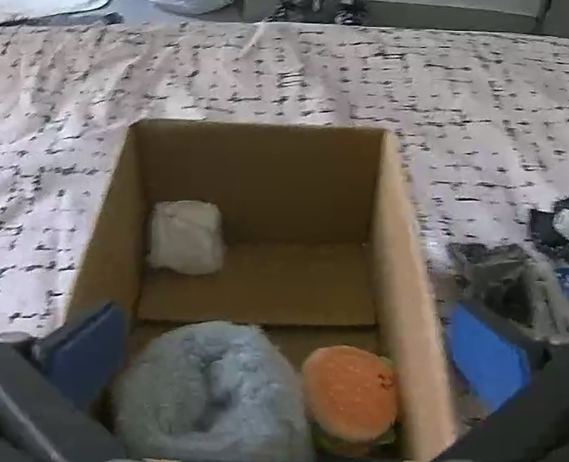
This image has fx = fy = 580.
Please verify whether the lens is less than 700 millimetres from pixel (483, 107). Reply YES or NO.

YES.

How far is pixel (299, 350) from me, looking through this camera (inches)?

12.8 inches.

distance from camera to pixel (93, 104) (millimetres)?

493 millimetres.

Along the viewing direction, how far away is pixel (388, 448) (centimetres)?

26.7 centimetres.

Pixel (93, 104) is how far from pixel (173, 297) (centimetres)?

24.1 centimetres.

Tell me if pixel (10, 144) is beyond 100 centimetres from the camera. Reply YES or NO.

NO.

